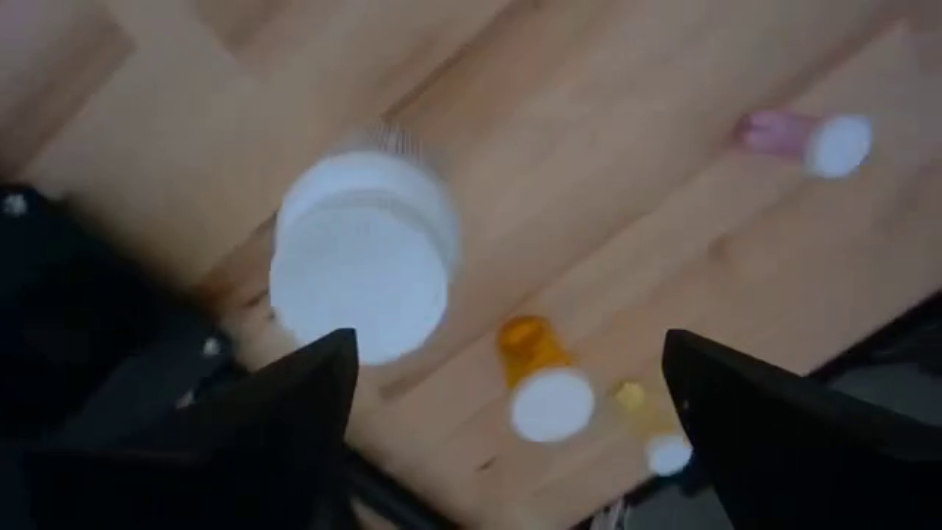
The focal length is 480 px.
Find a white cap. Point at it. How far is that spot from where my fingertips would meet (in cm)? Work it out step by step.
Where the fingertips would meet: pixel (518, 353), depth: about 11.0 cm
White cap: pixel (554, 396), depth: about 24.5 cm
Forward = object depth - fingertip depth = 24.5 - 11.0 = 13.5 cm
Right of the fingertips: about 3.1 cm
Down from the fingertips: about 4.6 cm
Straight-line distance = sqrt(forward^2 + right^2 + down^2) = sqrt(13.5^2 + 3.1^2 + 4.6^2) = 14.6 cm
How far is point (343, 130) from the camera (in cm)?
24.2
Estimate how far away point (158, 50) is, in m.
0.217
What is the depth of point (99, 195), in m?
0.240
